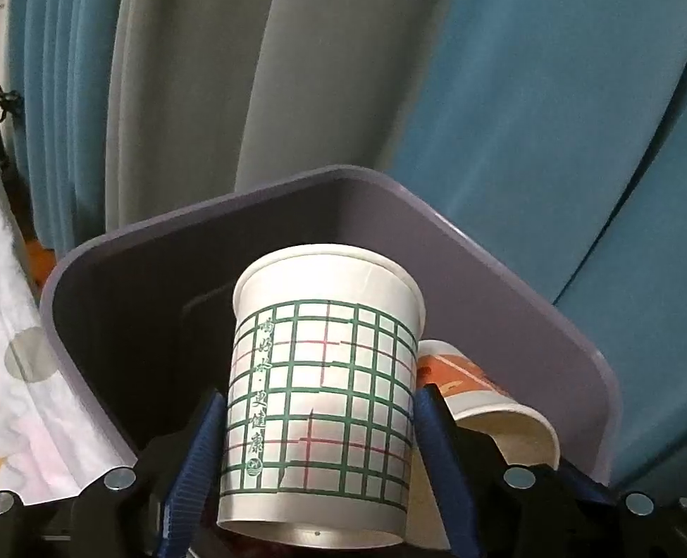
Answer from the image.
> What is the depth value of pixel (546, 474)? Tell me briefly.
7.4 centimeters from the camera.
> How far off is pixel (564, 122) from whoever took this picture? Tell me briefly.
I'd say 20.6 centimeters.
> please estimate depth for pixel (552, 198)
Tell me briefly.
The depth is 22.8 centimeters.
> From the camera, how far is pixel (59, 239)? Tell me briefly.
That's 66.8 centimeters.
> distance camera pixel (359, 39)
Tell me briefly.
Looks like 25.2 centimeters.
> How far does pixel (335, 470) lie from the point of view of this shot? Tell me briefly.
Pixel (335, 470) sits about 9.4 centimeters away.
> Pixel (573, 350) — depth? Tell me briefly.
Close to 24.0 centimeters.
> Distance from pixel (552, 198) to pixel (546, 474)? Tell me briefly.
About 19.5 centimeters.
